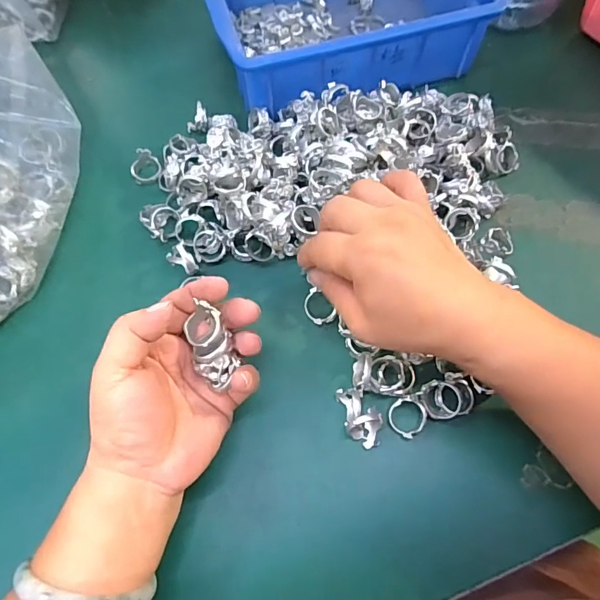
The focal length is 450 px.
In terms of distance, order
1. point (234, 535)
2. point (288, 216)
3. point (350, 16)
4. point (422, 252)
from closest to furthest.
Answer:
1. point (422, 252)
2. point (234, 535)
3. point (288, 216)
4. point (350, 16)

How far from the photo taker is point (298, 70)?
37.8cm

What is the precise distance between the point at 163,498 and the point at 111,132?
13.27 inches

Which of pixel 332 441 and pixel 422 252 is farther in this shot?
pixel 332 441

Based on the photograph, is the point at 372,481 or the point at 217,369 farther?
the point at 372,481

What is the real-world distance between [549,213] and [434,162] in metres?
0.104

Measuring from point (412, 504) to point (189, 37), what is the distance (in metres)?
0.495

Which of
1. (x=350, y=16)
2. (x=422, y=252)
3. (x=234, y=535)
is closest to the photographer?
(x=422, y=252)

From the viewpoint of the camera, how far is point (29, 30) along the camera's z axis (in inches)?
17.91

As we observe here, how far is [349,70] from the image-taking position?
1.305 feet

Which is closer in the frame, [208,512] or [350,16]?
[208,512]

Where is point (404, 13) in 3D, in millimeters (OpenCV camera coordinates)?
(110, -298, 471)

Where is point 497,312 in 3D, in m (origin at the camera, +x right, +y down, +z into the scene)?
(0.106, 0.007, 0.240)

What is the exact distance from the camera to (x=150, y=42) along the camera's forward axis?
0.481 meters

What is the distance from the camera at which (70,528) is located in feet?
0.722

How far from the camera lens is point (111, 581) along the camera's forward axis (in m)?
0.215

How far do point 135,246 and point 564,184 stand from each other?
1.211 ft

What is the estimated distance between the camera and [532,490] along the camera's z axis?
0.289 m

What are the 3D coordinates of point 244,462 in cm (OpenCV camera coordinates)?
(-3.5, 10.5, 29.0)

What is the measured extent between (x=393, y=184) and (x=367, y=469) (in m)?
0.184

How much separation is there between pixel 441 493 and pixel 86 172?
0.384 meters

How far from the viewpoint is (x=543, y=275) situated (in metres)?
0.349

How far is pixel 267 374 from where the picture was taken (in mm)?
322
